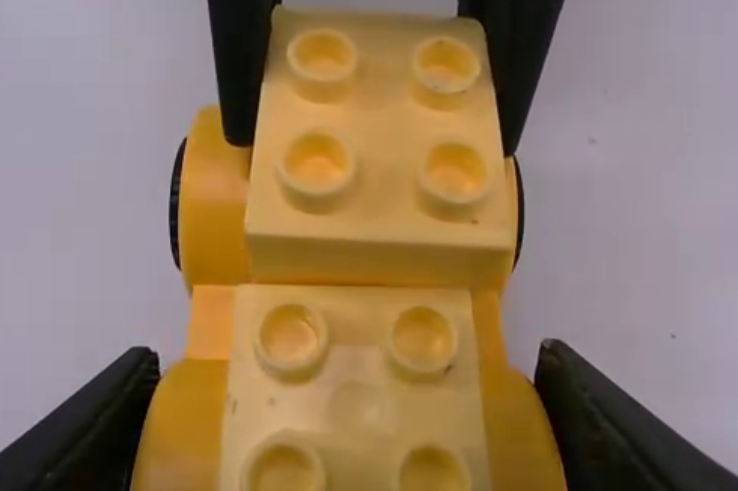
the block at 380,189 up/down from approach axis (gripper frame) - up by 3.8cm
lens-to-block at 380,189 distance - 7.3cm
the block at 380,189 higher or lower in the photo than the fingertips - higher
